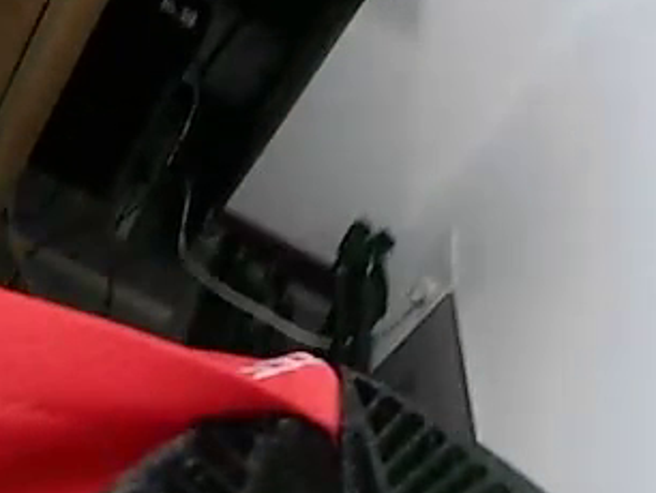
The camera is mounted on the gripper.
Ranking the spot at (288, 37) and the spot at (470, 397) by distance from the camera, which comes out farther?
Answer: spot at (288, 37)
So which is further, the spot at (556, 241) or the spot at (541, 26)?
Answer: spot at (541, 26)
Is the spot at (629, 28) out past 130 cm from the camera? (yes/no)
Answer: No
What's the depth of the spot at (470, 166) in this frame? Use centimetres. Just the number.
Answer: 107.7
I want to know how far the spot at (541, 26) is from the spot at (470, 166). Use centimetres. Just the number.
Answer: 17.0
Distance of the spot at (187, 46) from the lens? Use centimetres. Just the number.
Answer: 111.2
